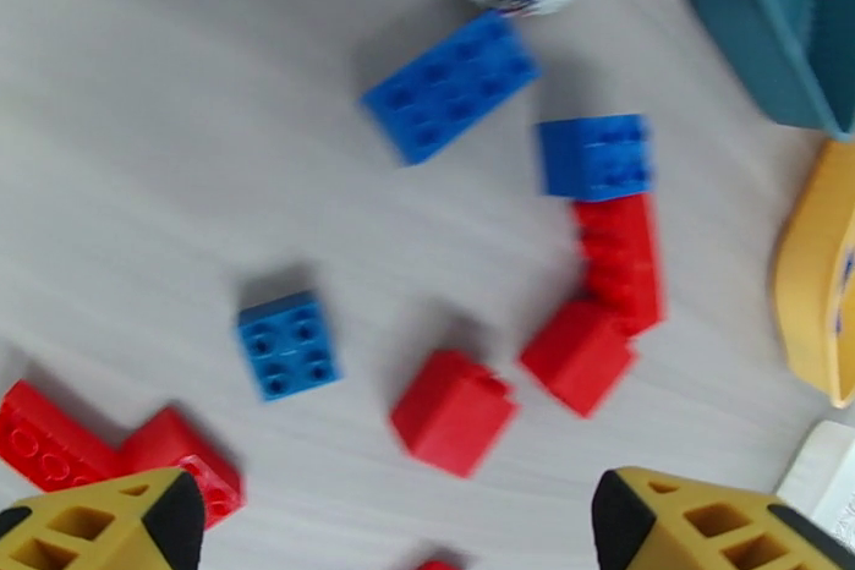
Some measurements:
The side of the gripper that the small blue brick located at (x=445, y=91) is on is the right.
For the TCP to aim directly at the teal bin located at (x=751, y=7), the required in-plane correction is 18 centimetres to the right and 12 centimetres up.
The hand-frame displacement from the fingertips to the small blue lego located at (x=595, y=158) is 8 centimetres to the right, 4 centimetres up and 12 centimetres forward.
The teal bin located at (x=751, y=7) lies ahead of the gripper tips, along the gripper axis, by 14 centimetres.
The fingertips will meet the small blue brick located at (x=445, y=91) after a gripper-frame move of 2 centimetres to the right, 6 centimetres up and 13 centimetres forward.
